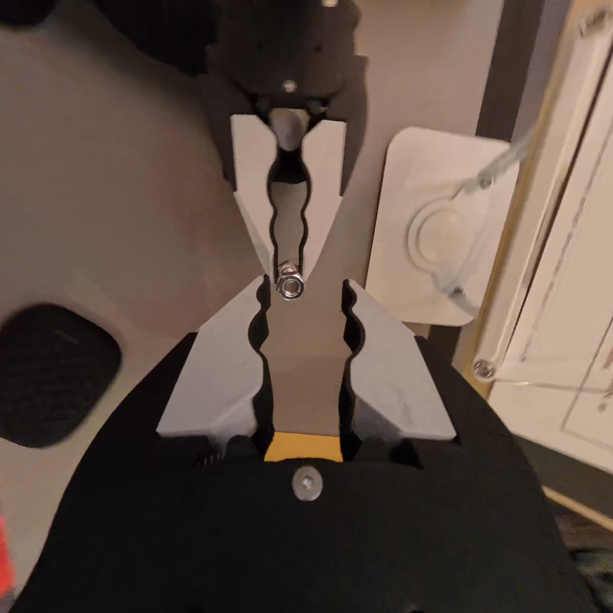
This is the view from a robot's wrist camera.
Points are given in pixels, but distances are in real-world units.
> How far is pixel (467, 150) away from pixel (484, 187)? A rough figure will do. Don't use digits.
Two inches
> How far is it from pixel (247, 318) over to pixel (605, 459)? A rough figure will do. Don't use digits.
Nine inches
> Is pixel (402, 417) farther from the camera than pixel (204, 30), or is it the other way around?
Pixel (204, 30)
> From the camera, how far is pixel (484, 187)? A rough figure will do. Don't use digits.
Twelve inches
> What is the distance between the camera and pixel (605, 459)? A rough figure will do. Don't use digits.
Six inches
